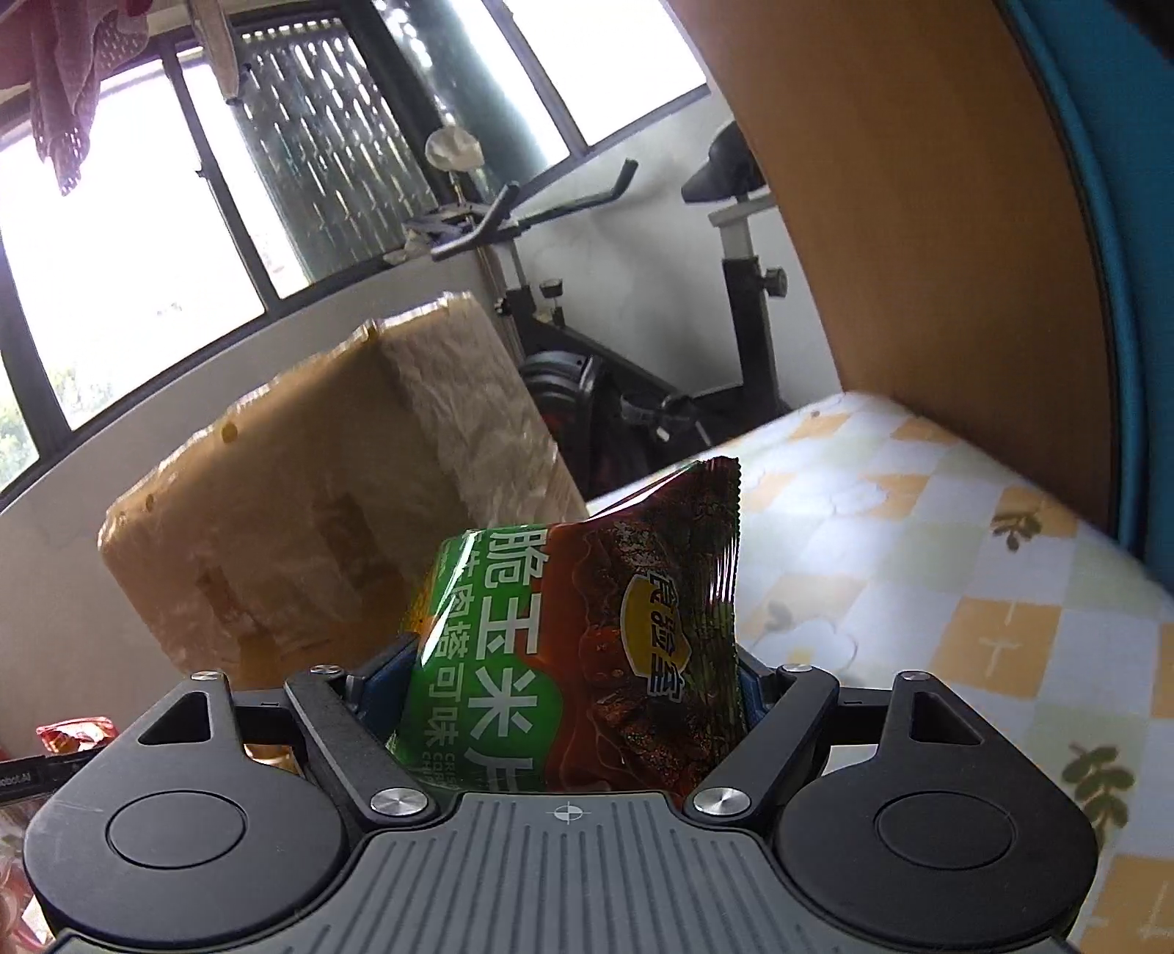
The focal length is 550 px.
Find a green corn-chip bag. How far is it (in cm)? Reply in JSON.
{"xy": [580, 654], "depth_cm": 10.3}
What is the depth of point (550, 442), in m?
0.43
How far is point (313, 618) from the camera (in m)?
0.28
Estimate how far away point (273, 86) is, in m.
1.35
